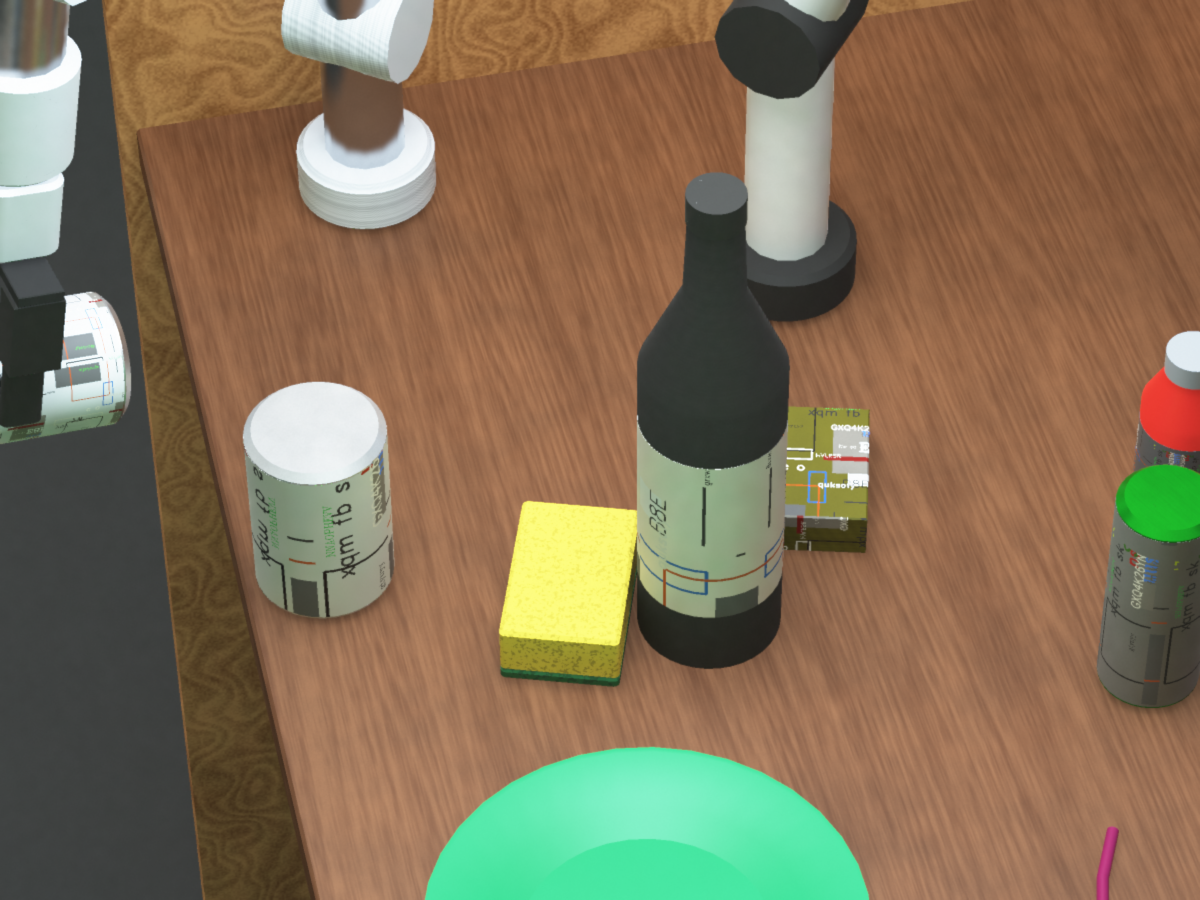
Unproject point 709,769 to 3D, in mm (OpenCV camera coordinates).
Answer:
(55, 161, 2226)

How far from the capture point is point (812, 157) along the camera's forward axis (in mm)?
2411

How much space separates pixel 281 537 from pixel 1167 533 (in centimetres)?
45.7

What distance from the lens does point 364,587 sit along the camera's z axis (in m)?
2.312

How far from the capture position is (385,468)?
2277 mm

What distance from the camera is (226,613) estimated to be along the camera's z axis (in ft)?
9.539

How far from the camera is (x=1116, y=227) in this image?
2530mm

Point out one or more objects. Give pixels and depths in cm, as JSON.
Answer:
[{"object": "sponge", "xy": [569, 594], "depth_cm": 228.6}]

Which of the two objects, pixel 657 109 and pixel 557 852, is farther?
pixel 657 109

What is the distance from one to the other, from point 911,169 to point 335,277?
0.344 metres

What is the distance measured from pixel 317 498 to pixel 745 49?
0.340 metres

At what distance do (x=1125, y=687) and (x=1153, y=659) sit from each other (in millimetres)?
29

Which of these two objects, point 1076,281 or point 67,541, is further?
point 67,541

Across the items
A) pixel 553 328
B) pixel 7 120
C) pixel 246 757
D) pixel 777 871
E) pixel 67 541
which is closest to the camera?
pixel 7 120

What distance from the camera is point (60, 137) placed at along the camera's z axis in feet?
6.686

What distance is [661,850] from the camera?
220.7 centimetres

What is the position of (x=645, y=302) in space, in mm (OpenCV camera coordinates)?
(26, -83, 2489)

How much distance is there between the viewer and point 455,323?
8.131 ft
